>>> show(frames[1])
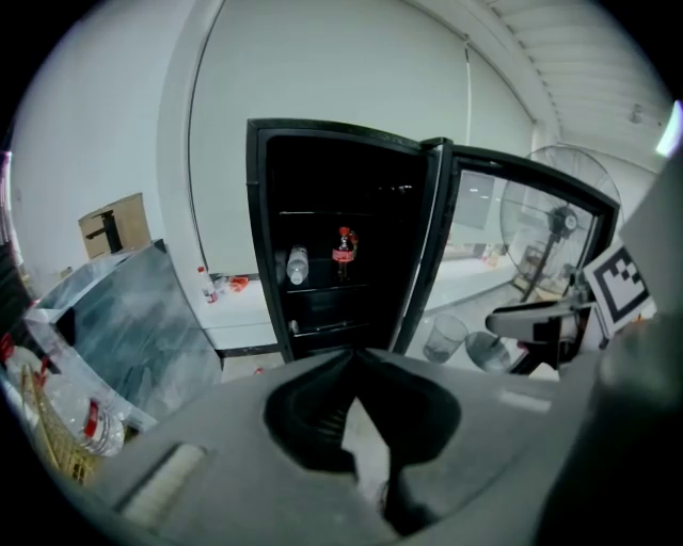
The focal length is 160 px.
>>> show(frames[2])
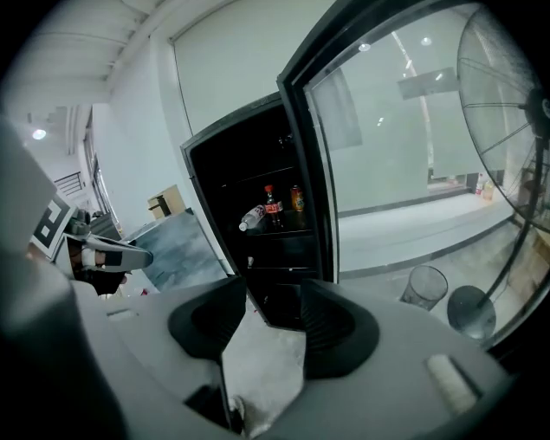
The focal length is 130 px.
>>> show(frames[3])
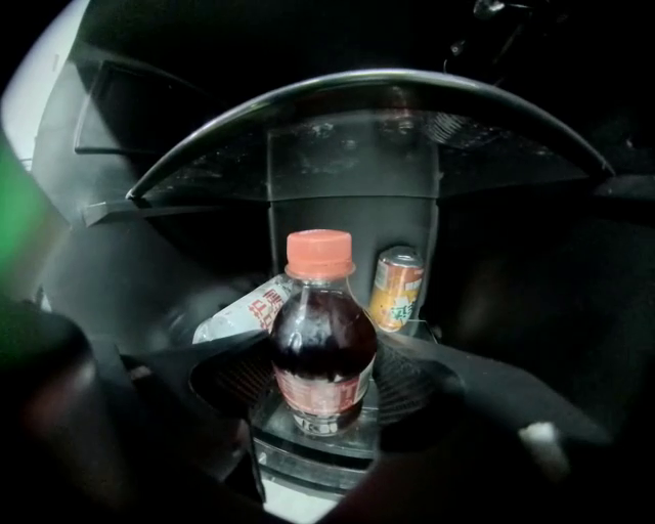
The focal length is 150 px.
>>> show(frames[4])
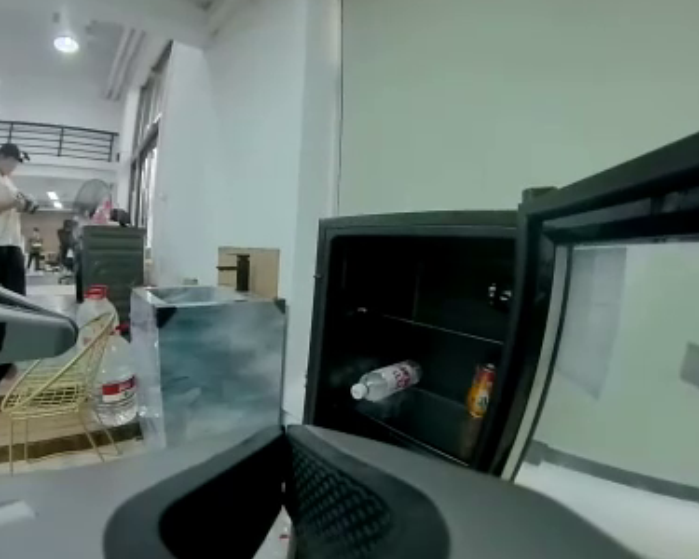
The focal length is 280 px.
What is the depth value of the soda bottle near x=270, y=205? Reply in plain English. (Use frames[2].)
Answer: From the lens, the soda bottle near x=270, y=205 is about 42.9 cm away.
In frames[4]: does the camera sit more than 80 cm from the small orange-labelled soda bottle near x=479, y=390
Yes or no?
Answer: No.
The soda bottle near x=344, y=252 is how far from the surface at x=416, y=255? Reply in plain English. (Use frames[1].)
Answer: Measured in 3D, the distance from the surface at x=416, y=255 to the soda bottle near x=344, y=252 is 18.5 cm.
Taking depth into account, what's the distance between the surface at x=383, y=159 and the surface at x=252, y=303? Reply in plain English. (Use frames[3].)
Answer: The surface at x=383, y=159 and the surface at x=252, y=303 sit about 25.9 cm from each other.
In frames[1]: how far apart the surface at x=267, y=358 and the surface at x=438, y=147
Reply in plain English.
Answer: The direct distance between the surface at x=267, y=358 and the surface at x=438, y=147 works out to 114.1 cm.
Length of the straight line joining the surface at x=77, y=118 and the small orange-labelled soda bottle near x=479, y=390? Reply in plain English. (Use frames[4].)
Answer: A straight line from the surface at x=77, y=118 to the small orange-labelled soda bottle near x=479, y=390 would be 642.6 cm long.
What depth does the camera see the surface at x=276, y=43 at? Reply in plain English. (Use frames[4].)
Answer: The camera is separated from the surface at x=276, y=43 by 117.4 cm.
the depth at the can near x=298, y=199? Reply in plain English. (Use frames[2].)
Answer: From the look of it, the can near x=298, y=199 is 54.1 cm from the camera.
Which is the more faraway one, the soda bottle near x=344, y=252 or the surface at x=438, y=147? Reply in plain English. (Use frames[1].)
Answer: Comparing the soda bottle near x=344, y=252 with the surface at x=438, y=147, the object at greater depth is the soda bottle near x=344, y=252.
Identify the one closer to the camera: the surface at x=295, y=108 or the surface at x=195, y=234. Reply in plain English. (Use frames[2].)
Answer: Of the surface at x=295, y=108 and the surface at x=195, y=234, the shallower in depth is the surface at x=295, y=108.
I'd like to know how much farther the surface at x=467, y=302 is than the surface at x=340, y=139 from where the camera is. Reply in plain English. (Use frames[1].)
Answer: The depth gap between the surface at x=340, y=139 and the farther surface at x=467, y=302 is 119.5 cm.
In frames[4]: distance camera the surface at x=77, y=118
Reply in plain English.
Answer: The camera sees the surface at x=77, y=118 at a depth of 316.9 cm.
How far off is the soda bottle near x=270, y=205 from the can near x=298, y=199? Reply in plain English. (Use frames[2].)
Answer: A straight line from the can near x=298, y=199 to the soda bottle near x=270, y=205 would be 16.3 cm long.
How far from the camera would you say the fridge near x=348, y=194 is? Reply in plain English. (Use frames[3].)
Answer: The depth of the fridge near x=348, y=194 is 21.3 cm.
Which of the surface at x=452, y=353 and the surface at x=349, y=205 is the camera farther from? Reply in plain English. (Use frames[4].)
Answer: Looking at the surface at x=452, y=353 and the surface at x=349, y=205, the one further back is the surface at x=349, y=205.
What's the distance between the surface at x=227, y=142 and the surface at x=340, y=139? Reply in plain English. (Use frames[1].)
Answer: The surface at x=227, y=142 and the surface at x=340, y=139 are 65.7 cm apart.
